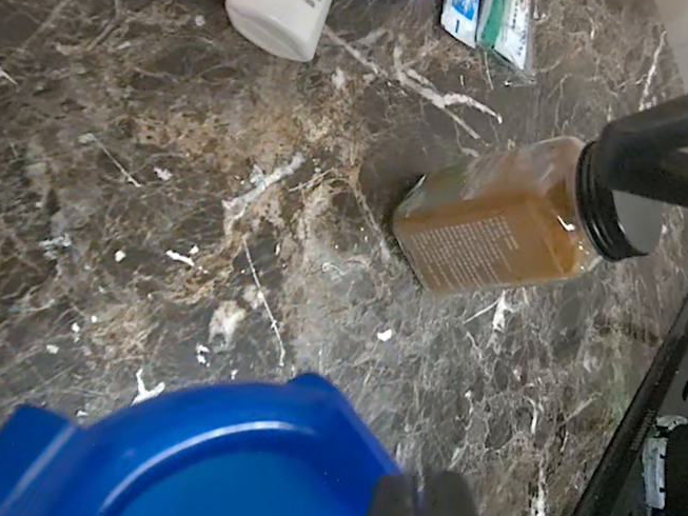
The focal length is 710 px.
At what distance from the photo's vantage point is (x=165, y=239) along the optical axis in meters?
0.25

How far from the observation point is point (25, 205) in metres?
0.22

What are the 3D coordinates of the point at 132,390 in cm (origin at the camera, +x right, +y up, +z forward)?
(-6.4, -3.6, 23.9)

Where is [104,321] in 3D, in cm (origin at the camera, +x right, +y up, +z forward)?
(-7.2, -1.6, 23.4)

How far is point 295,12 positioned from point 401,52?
0.09 metres

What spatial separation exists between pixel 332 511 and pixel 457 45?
29.9cm

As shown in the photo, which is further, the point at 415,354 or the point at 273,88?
the point at 415,354

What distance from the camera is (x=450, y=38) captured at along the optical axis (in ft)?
1.18

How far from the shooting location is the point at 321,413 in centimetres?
9.7

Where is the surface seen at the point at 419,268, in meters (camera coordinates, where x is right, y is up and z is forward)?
(0.035, -0.002, 0.317)

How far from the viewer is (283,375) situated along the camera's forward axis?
276 mm

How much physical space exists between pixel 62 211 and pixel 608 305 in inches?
12.95

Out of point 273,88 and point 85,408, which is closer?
point 85,408

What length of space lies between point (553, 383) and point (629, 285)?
4.31 inches

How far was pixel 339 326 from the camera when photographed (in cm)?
29.5

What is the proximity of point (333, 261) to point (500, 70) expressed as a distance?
0.533ft

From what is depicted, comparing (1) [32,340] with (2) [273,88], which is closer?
(1) [32,340]

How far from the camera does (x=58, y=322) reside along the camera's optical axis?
22.5cm

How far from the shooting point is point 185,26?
0.843 feet

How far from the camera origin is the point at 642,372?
455 mm

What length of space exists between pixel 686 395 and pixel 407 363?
250 mm

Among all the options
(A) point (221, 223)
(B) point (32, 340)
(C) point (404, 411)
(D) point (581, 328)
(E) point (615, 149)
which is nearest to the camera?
(E) point (615, 149)

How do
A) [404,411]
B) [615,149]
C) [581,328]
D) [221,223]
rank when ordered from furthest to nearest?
1. [581,328]
2. [404,411]
3. [221,223]
4. [615,149]
